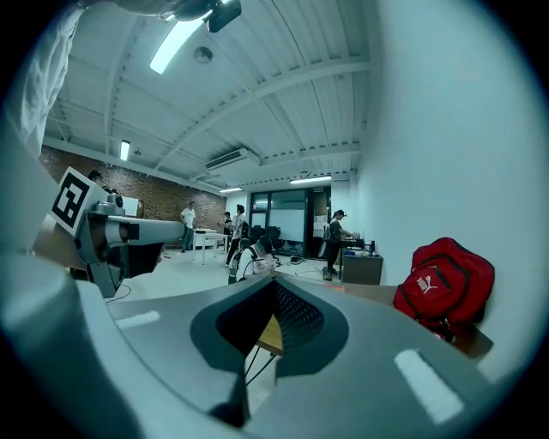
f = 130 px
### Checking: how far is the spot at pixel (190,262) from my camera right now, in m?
Estimated at 2.960 m.

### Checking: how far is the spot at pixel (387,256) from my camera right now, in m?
Estimated at 1.113 m.

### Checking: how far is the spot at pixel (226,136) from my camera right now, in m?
Estimated at 2.457 m.

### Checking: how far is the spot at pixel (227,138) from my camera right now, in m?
Estimated at 2.521 m.

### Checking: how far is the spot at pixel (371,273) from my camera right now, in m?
Estimated at 1.286 m.

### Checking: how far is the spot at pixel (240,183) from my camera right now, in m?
Estimated at 5.259 m.

